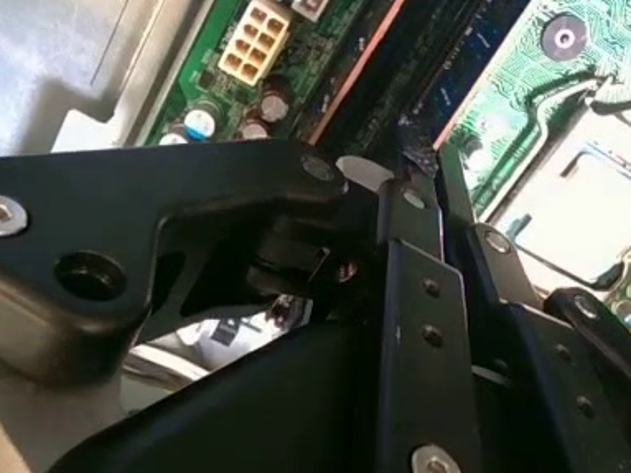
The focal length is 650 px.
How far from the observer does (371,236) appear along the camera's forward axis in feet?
0.360

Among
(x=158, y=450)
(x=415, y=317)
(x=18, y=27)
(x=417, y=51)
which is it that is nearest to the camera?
(x=158, y=450)

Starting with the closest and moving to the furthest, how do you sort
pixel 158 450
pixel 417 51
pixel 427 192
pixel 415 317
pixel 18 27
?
pixel 158 450 < pixel 415 317 < pixel 427 192 < pixel 417 51 < pixel 18 27

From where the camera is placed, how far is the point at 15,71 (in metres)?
0.190

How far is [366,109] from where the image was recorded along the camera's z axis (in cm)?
16.6

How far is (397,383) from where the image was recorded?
0.073 m

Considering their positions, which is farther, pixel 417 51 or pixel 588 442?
pixel 417 51

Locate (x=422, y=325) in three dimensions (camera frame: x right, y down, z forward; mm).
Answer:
(14, 11, 84)

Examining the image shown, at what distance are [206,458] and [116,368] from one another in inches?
0.67

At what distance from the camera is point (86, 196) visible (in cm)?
8.2

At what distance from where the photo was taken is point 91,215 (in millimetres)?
80

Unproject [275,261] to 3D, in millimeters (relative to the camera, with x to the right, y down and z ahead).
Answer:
(-6, 4, 109)

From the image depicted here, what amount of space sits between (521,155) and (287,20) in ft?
0.241

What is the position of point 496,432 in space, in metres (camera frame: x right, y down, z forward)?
(0.023, 0.025, 0.082)

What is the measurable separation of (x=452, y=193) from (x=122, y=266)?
82 millimetres

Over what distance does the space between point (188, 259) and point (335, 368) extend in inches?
1.09

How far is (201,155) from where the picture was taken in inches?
3.97

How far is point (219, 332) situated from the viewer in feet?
0.711

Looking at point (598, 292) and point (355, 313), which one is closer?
point (355, 313)

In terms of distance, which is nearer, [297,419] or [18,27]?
[297,419]

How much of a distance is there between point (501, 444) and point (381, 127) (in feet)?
0.341

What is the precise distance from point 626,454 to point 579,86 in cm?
11.3

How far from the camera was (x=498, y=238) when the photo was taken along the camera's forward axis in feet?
0.423
